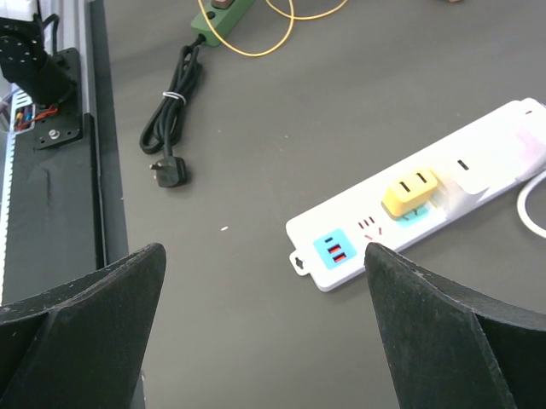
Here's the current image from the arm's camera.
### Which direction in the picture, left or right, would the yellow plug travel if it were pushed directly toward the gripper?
left

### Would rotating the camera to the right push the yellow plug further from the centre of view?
no

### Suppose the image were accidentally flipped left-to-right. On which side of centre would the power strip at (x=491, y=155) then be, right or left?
left

